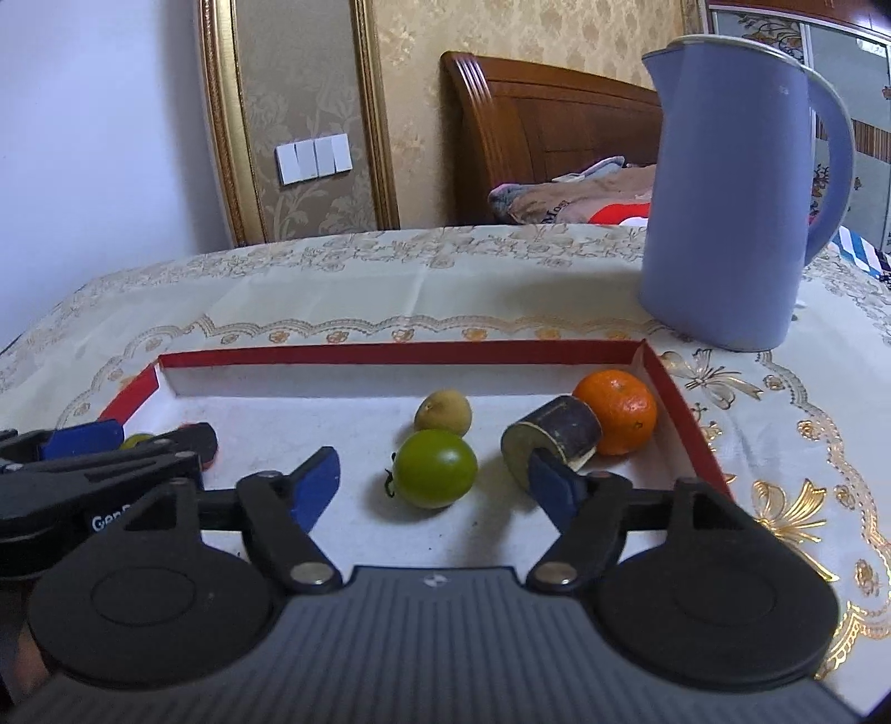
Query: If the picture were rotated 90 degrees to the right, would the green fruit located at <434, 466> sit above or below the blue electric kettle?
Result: above
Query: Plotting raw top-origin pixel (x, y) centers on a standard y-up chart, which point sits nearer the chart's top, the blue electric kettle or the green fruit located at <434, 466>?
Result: the green fruit
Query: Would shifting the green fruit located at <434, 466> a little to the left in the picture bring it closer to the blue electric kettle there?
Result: no
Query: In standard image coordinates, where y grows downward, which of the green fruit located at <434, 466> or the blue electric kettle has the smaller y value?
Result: the blue electric kettle
